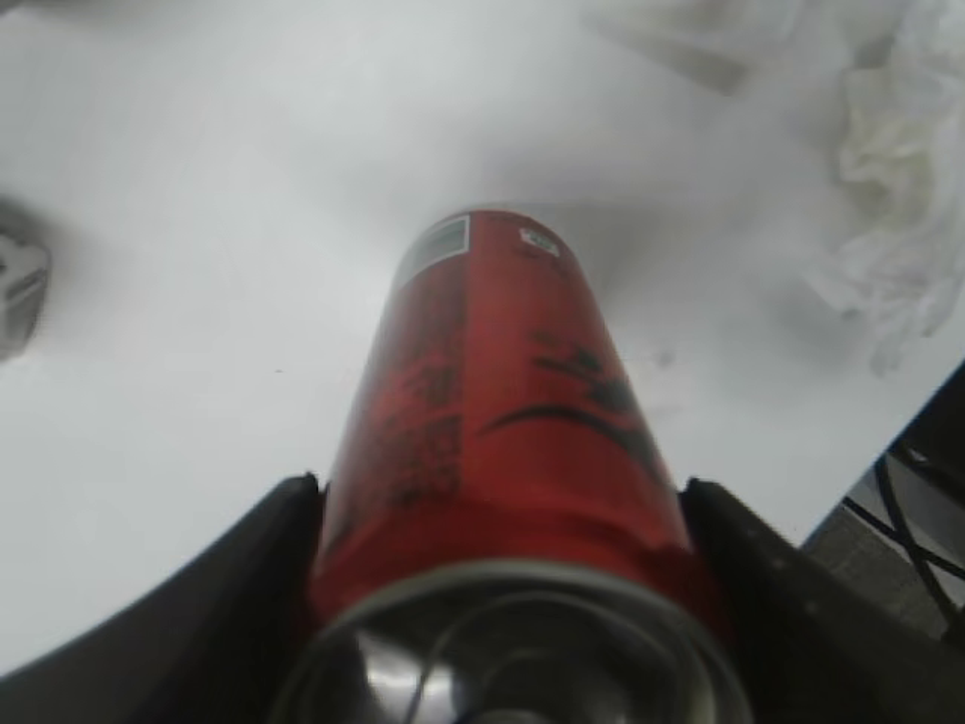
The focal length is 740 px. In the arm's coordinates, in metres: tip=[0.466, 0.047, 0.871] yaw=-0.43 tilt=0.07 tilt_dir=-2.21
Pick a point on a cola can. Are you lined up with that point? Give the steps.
Cola can: at (510, 573)
Where the gripper would land: (502, 311)
Gap right in the image ≈ 0.000 m
Gap up in the image ≈ 0.028 m (measured in the arm's xy plane; from this camera angle, the point appears below the landing spot)
Image right, in the arm's axes = (cos(yaw), sin(yaw)) = (cos(-0.43), sin(-0.43)) = (0.909, -0.417)
Image up, in the arm's axes = (-sin(yaw), cos(yaw)) = (0.417, 0.909)
Move = gap right × image right + gap up × image up = 0.000 × (0.909, -0.417) + 0.028 × (0.417, 0.909) = (0.012, 0.025) m
Goal = tip + move = (0.466, 0.047) + (0.012, 0.025) = (0.478, 0.072) m
Length of the move = √(0.012² + 0.025²) = 0.028 m
Lined up (within 0.02 m)? 0.028 ≥ 0.02, so no
